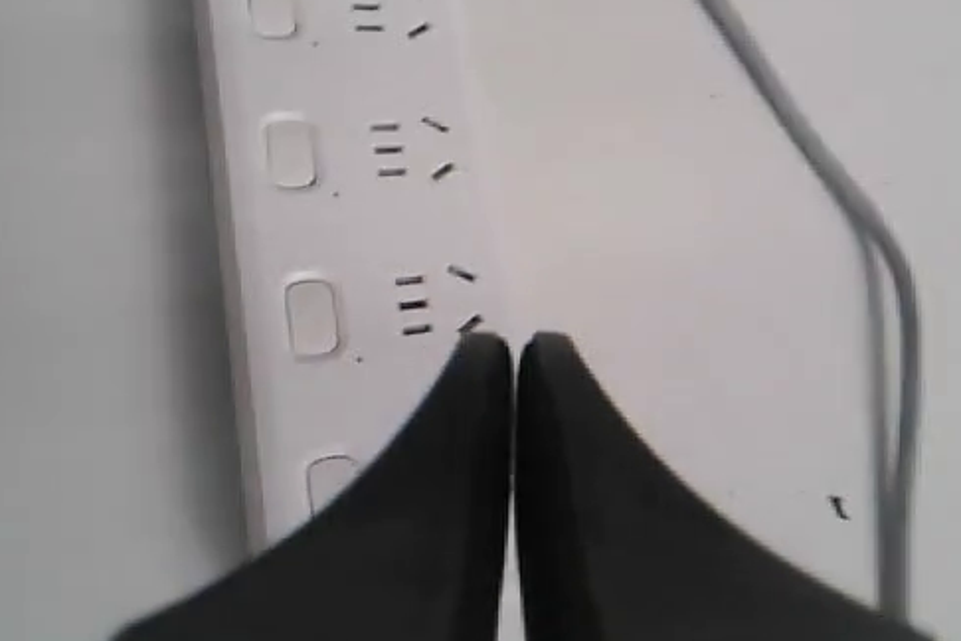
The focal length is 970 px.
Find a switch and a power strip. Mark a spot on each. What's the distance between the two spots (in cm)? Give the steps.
Switch: pixel (309, 299), depth ~ 23.5 cm
Power strip: pixel (352, 222), depth ~ 24.5 cm
Gap across the image ~ 2.0 cm
Depth gap = 24.5 - 23.5 = 1.0 cm
Total distance = sqrt(gap across the image**2 + depth gap**2) = sqrt(2.0**2 + 1.0**2) = 2.2 cm
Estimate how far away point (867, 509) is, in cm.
31.0
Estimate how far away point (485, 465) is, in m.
0.085
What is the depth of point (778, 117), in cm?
35.0
